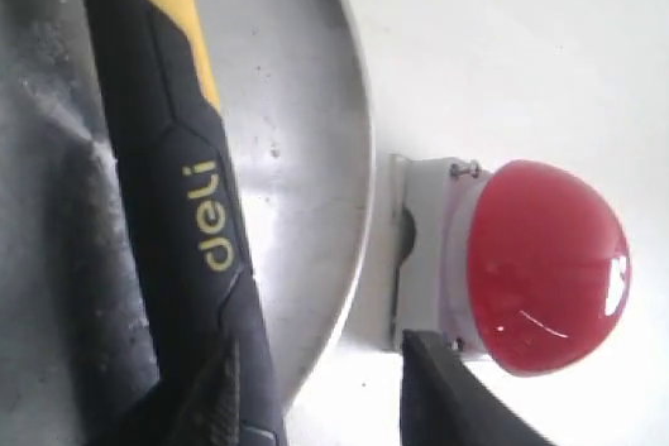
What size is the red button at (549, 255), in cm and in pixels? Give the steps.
True size ≈ 8.0 cm
Edges: (549, 166), (549, 369)
Apparent size = 369 − 166 = 203 px
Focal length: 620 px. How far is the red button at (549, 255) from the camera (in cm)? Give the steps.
Depth = focal length × true size / apparent size = 620 × 8.0 / 203 = 24.4 cm
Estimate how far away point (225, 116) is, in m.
0.20
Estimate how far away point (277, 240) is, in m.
0.21
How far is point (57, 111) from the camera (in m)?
0.16
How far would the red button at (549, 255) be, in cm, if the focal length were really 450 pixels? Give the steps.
Depth = focal length × true size / apparent size = 450 × 8.0 / 203 = 17.7 cm
